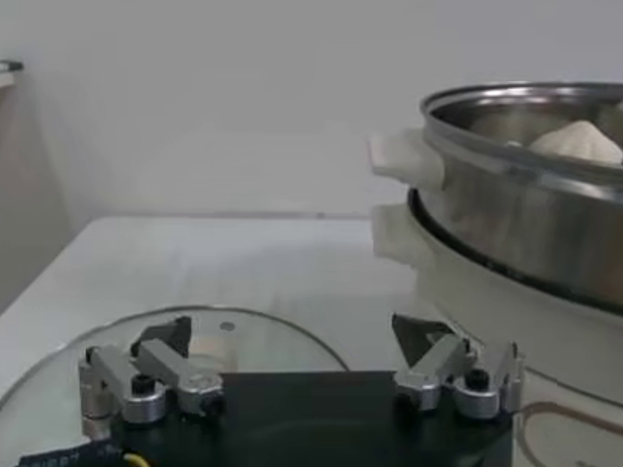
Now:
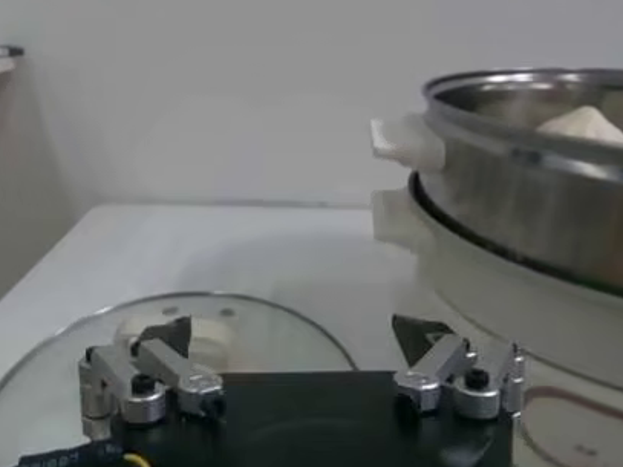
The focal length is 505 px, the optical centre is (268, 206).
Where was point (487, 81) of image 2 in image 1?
[484, 96]
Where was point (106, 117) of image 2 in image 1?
[105, 130]
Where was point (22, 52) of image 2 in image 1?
[21, 67]
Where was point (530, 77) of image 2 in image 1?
[526, 91]
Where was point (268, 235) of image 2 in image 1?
[268, 247]
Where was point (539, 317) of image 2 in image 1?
[538, 334]
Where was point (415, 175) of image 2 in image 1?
[414, 191]
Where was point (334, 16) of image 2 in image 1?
[331, 29]
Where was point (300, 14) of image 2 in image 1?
[298, 28]
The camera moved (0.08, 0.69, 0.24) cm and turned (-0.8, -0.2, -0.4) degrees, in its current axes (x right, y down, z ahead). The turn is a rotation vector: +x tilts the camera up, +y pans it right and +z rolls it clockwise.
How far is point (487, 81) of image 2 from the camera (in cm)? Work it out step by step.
In image 1: (484, 96)
Lens distortion: small
With the camera's turn undone = (484, 96) rotated by (0.8, 0.2, 0.4) degrees = (488, 90)
Parallax in y = 90 − 81 = 9 px, too small to triangulate
Estimated depth ≈ 43.2 cm
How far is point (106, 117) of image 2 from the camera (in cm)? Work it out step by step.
In image 1: (105, 130)
Lens distortion: small
With the camera's turn undone = (105, 130) rotated by (0.8, 0.2, 0.4) degrees = (107, 122)
Parallax in y = 122 − 117 = 5 px, too small to triangulate
Estimated depth ≈ 70.3 cm
